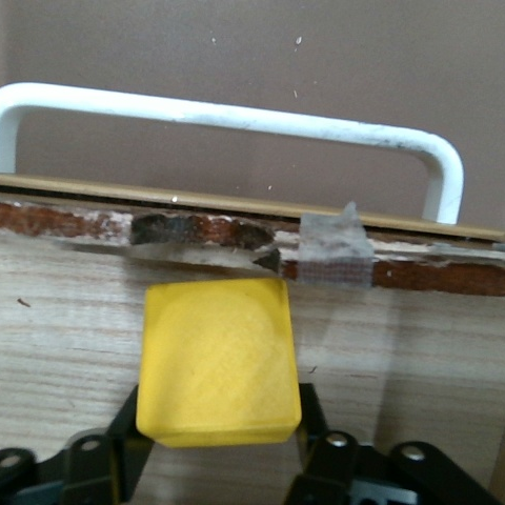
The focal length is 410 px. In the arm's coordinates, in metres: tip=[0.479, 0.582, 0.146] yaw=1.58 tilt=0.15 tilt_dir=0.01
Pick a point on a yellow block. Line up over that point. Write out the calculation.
Yellow block: pixel (219, 372)
Spot straight below the gripper: (224, 402)
Offset right in the picture ≈ 0.001 m
Offset up in the picture ≈ 0.029 m
Picture right, in the arm's axes = (cos(yaw), sin(yaw)) = (cos(1.58), sin(1.58)) = (-0.009, 1.000)
Picture up, in the arm's axes = (-sin(yaw), cos(yaw)) = (-1.000, -0.009)
Move = offset right · picture right + offset up · picture up = 0.001 · (-0.009, 1.000) + 0.029 · (-1.000, -0.009) = (-0.029, 0.001) m
Goal = tip + move = (0.479, 0.582) + (-0.029, 0.001) = (0.450, 0.583) m
Distance to move = √((-0.029)² + 0.001²) = 0.029 m
Already lined up (within 0.02 m)? 0.029 ≥ 0.02, so no
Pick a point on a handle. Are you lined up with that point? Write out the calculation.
Handle: pixel (1, 113)
Spot straight below the gripper: (224, 402)
Offset right in the picture ≈ -0.068 m
Offset up in the picture ≈ 0.111 m
Picture right, in the arm's axes = (cos(yaw), sin(yaw)) = (cos(1.58), sin(1.58)) = (-0.009, 1.000)
Picture up, in the arm's axes = (-sin(yaw), cos(yaw)) = (-1.000, -0.009)
Move = offset right · picture right + offset up · picture up = -0.068 · (-0.009, 1.000) + 0.111 · (-1.000, -0.009) = (-0.110, -0.069) m
Goal = tip + move = (0.479, 0.582) + (-0.110, -0.069) = (0.369, 0.513) m
Distance to move = √((-0.110)² + (-0.069)²) = 0.130 m
Lined up (within 0.02 m)? 0.130 ≥ 0.02, so no
